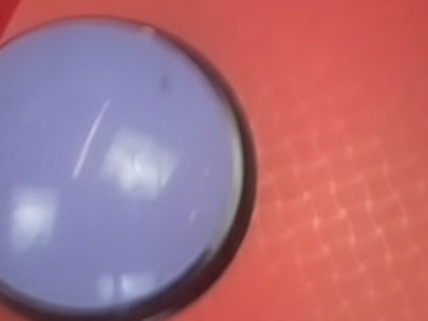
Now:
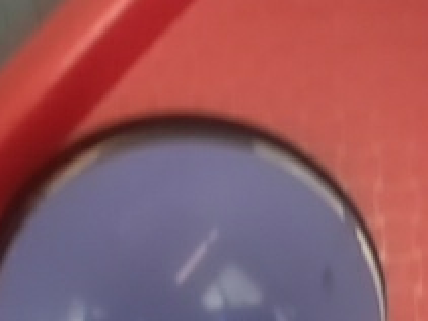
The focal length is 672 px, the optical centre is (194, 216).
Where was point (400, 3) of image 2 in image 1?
out of view
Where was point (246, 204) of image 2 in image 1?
[97, 65]
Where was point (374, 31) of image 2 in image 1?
out of view
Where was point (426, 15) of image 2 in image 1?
out of view
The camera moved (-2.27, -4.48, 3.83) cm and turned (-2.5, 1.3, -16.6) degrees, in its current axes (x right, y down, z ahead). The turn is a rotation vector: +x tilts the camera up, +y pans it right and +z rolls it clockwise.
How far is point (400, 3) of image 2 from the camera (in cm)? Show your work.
Match in image 1: out of view, so can't triangulate
Depth by eye ≈ 15.0 cm
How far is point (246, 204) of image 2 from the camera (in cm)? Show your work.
Match in image 1: (97, 65)
Lens distortion: small
Without the rotation = (97, 65) rotated by (2.5, -1.3, 16.6) degrees = (133, 10)
Disparity in y = 10 − 204 = -194 px
Pixels from centre = 10 − 216 = -206 px
Depth = (focal length × move down − pixels from centre × move ahead) / disparity = (672 × (-4.48) − (-206) × 3.83) / (-194) = (-3010.56 − (-788.98)) / (-194) = -2221.58 / (-194) = 11.5 cm
